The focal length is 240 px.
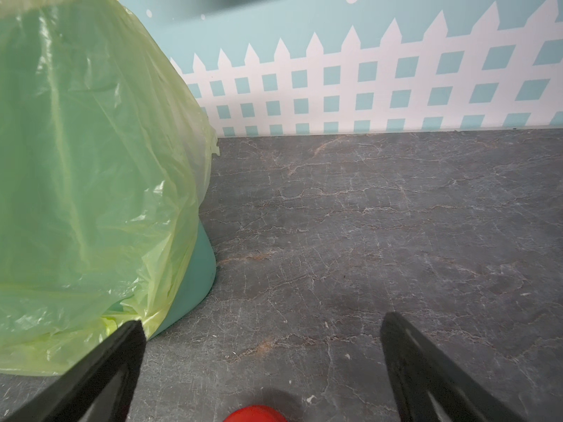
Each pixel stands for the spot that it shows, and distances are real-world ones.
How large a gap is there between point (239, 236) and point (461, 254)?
0.859 ft

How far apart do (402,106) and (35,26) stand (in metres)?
0.510

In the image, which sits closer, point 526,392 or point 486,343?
point 526,392

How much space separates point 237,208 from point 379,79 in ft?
1.089

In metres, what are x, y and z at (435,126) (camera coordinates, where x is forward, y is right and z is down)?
(0.474, 0.286, -0.149)

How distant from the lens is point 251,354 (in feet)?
0.770

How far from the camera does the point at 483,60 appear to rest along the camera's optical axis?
1.296 ft

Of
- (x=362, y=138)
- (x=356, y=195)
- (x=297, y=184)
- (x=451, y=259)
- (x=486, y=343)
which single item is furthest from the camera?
(x=362, y=138)

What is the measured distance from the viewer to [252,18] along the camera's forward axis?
0.409 m

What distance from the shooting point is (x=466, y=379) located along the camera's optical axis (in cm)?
7.0

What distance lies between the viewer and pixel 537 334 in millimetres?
227

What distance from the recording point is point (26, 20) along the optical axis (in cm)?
8.2

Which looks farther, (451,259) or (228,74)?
(228,74)

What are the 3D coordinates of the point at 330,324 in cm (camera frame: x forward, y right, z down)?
(24.7, 4.8, 10.6)

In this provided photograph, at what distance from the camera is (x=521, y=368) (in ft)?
0.697

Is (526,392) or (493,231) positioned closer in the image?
(526,392)

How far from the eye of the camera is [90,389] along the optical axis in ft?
0.211

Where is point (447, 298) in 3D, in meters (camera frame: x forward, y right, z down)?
(0.253, 0.161, 0.080)

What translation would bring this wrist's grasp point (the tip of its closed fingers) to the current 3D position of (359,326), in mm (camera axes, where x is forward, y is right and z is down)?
(147, 84, 56)

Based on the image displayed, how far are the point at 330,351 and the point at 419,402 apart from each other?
159mm

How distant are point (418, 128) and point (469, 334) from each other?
367mm

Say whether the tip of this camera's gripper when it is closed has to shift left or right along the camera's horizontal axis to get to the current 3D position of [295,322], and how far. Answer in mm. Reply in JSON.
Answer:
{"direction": "right", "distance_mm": 22}

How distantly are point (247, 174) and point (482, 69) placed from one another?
0.408 metres

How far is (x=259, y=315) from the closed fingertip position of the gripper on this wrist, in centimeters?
17.3

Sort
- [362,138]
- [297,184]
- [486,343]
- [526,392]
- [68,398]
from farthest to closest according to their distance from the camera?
[362,138]
[297,184]
[486,343]
[526,392]
[68,398]

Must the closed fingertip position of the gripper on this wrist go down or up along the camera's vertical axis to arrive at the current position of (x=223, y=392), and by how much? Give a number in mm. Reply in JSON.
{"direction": "down", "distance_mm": 107}

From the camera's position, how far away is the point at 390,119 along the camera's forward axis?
0.481 meters
